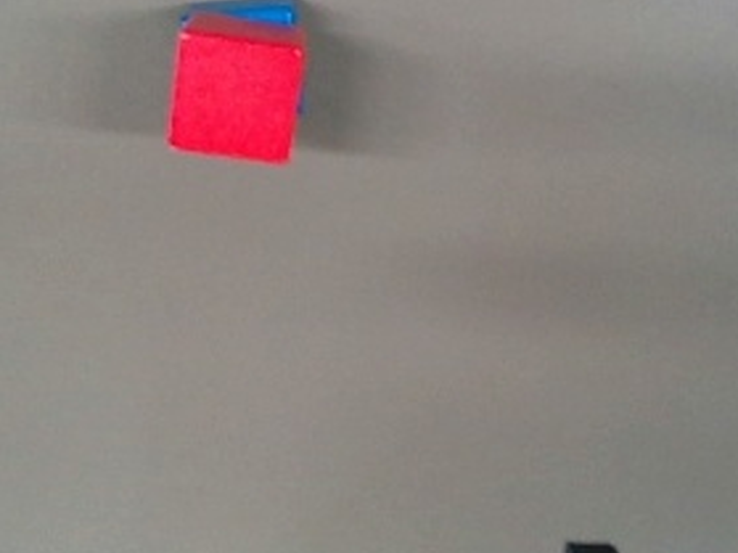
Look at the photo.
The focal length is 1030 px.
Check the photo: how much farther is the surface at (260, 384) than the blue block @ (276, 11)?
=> 10.9 centimetres
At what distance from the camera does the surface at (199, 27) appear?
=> 40.8 centimetres
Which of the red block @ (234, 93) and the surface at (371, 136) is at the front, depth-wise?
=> the red block @ (234, 93)
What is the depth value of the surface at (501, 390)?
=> 56.2 centimetres
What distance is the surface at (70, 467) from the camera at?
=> 56.8 centimetres
